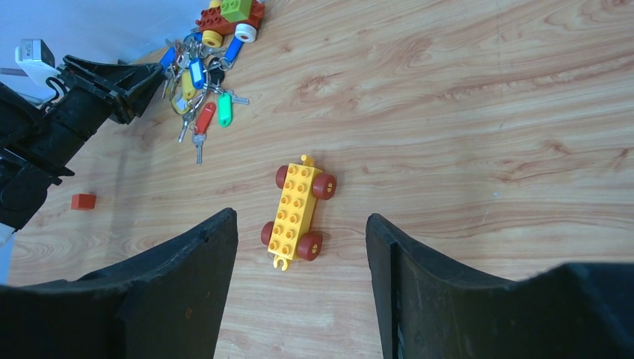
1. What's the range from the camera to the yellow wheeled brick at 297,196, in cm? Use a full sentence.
The camera sees the yellow wheeled brick at 297,196 at a depth of 32.8 centimeters.
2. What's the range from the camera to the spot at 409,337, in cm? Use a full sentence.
The camera sees the spot at 409,337 at a depth of 8.1 centimeters.
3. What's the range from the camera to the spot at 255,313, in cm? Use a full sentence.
The camera sees the spot at 255,313 at a depth of 36.1 centimeters.
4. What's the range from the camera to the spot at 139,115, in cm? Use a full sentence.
The camera sees the spot at 139,115 at a depth of 49.3 centimeters.
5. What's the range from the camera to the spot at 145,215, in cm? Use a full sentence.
The camera sees the spot at 145,215 at a depth of 48.5 centimeters.
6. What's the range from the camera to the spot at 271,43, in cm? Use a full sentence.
The camera sees the spot at 271,43 at a depth of 42.2 centimeters.
